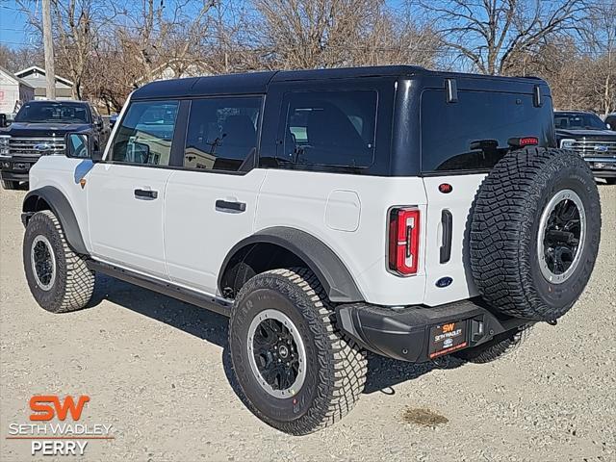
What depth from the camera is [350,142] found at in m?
3.64

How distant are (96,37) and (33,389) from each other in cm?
3131

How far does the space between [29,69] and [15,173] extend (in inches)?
2264

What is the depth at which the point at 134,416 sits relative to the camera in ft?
13.5

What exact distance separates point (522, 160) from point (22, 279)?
5513 mm

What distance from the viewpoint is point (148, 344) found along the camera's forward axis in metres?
5.34

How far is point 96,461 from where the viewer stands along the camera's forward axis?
3.64 metres

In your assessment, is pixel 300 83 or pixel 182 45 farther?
pixel 182 45

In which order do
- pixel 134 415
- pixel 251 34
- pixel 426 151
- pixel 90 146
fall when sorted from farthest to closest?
pixel 251 34
pixel 90 146
pixel 134 415
pixel 426 151

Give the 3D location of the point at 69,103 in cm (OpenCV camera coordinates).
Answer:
(-514, -275, 1505)

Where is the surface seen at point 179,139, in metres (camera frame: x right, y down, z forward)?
(-0.86, -0.62, 4.69)

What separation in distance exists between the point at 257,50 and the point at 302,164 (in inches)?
863

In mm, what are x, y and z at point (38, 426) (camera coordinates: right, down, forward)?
(-1555, 1128, 4020)

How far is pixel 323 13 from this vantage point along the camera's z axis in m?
23.7

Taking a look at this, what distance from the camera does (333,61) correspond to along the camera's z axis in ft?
77.6

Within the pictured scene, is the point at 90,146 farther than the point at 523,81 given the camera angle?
Yes

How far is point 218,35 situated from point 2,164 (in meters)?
15.5

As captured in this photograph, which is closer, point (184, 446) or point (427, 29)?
point (184, 446)

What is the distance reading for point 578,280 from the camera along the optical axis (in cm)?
386

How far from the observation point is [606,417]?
4.16 m

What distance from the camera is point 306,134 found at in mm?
3898

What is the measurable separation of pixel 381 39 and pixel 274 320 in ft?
73.0

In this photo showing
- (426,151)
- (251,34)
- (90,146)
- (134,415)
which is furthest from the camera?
(251,34)
